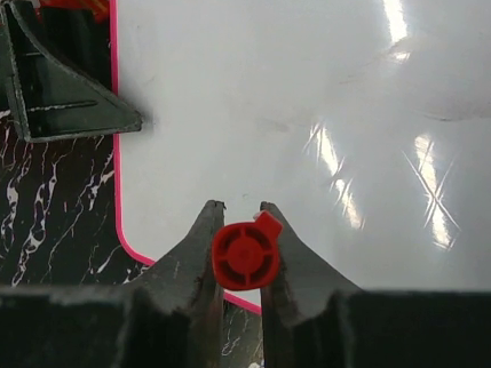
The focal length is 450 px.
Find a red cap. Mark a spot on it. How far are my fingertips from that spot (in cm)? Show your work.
Where the fingertips would meet: at (245, 215), depth ≈ 14.9 cm
Red cap: at (244, 252), depth ≈ 9.0 cm
Forward = object depth - fingertip depth = 9.0 - 14.9 = -5.9 cm
Right of the fingertips ≈ 0.1 cm
Down from the fingertips ≈ 0.0 cm
Distance = √(forward² + right² + down²) = √((-5.9)² + 0.1² + 0.0²) = 5.9 cm
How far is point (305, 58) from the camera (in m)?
0.260
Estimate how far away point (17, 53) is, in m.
0.309
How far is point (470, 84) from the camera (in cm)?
21.4
